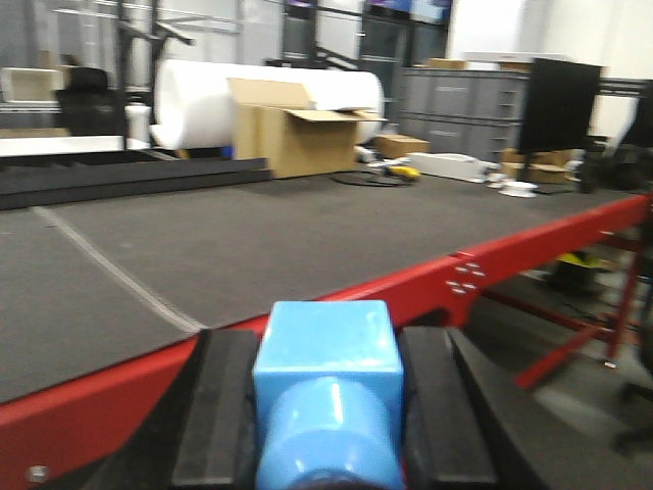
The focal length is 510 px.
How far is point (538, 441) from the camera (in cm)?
7.6
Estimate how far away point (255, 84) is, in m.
1.948
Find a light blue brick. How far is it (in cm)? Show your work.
Pixel: (327, 370)
Edge pixels: (255, 397), (404, 394)
Apparent span = √((404 − 255)² + (397 − 394)²) = 149 px
Physical span ≈ 2.9 cm
Distance = focal length × physical span / apparent span = 510 × 2.9 / 149 = 9.9 cm
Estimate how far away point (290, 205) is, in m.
1.447
